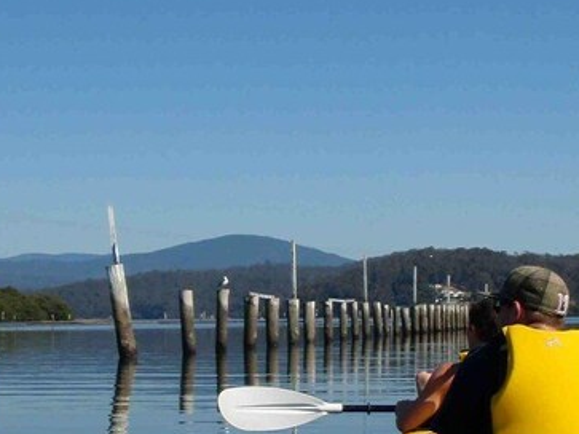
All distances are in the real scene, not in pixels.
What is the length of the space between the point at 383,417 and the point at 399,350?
25195mm

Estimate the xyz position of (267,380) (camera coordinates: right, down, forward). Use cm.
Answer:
(-40, 293, 2248)

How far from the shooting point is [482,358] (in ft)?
19.5

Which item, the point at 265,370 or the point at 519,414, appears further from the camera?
the point at 265,370

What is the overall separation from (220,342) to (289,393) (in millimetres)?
22103

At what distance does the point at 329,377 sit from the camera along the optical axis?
24.1m

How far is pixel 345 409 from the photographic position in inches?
432

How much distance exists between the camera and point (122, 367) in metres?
27.0

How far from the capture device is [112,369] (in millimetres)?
26478

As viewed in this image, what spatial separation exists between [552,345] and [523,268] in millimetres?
658

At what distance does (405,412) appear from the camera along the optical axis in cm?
844

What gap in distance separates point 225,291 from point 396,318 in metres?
21.3

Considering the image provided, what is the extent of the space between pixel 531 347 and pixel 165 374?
19464 millimetres

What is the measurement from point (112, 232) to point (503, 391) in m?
27.0

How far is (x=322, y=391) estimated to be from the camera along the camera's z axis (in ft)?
65.1

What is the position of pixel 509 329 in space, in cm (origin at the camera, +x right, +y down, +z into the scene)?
(104, 53, 587)

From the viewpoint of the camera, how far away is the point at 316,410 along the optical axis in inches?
419

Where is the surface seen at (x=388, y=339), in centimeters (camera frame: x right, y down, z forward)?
(420, 519, 5307)

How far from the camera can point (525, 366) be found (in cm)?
572
